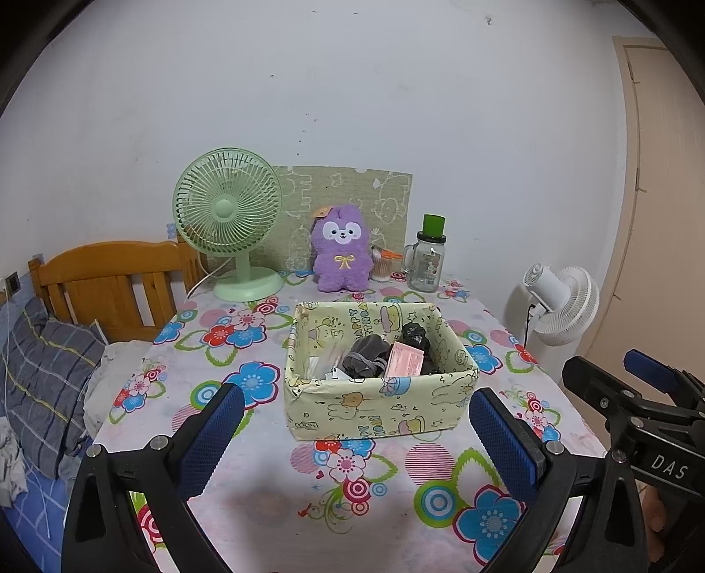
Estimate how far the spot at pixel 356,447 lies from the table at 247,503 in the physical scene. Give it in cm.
13.7 cm
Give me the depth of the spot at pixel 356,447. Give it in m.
0.278 m
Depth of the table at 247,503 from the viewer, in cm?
20.0 cm
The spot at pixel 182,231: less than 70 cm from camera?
Yes
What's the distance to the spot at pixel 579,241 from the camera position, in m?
0.813 m
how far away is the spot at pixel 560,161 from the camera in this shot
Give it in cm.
64.8 cm
